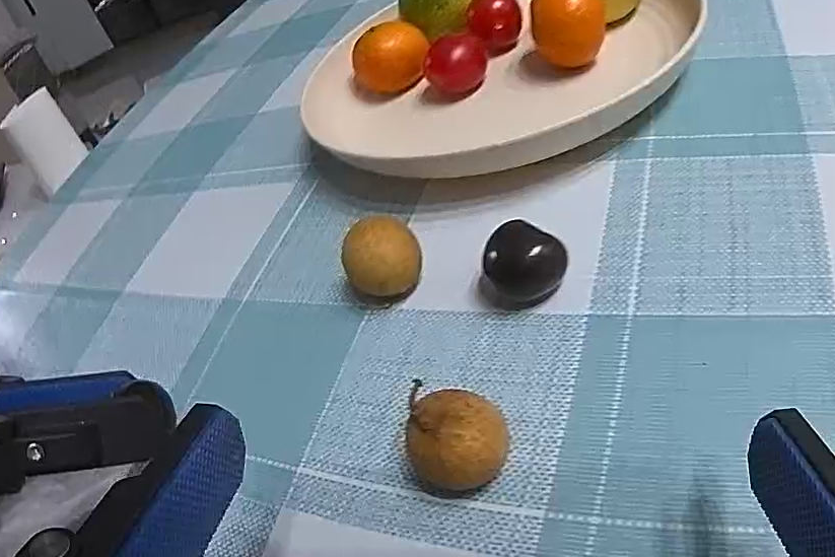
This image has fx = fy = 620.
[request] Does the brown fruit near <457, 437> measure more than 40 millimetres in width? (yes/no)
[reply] no
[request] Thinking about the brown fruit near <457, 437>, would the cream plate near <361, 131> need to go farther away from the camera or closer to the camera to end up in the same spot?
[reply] closer
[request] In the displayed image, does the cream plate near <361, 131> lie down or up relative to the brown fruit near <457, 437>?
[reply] up
